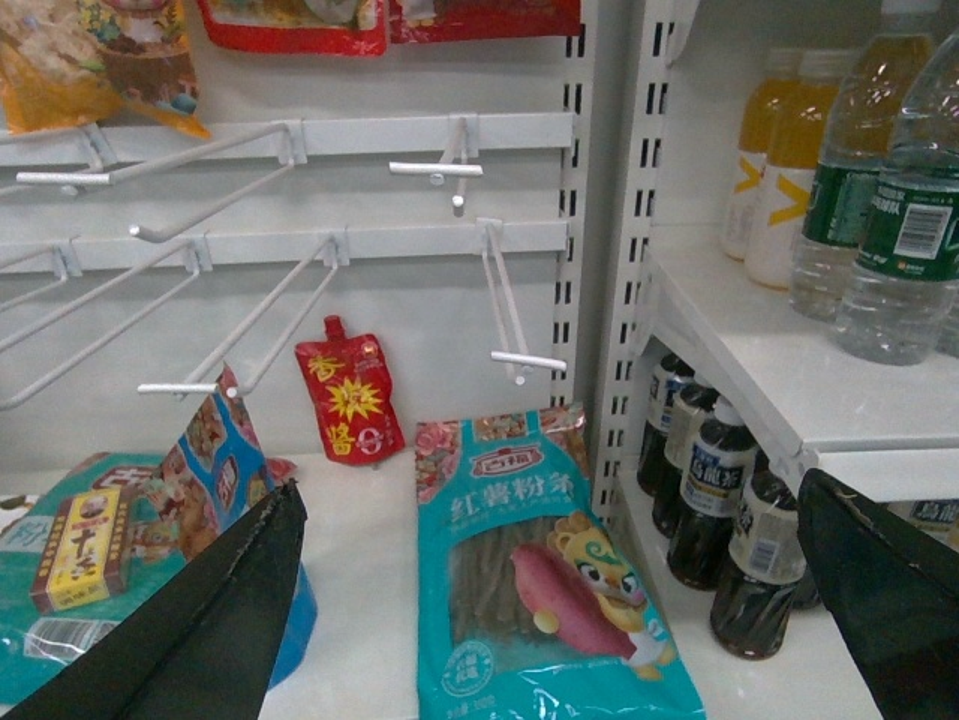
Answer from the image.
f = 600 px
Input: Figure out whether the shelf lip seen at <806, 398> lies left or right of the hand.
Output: right
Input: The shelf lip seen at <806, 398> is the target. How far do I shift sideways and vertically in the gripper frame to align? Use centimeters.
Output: right: 18.4 cm, down: 12.7 cm
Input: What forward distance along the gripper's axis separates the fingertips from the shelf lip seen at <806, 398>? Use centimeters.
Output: 23.2 cm
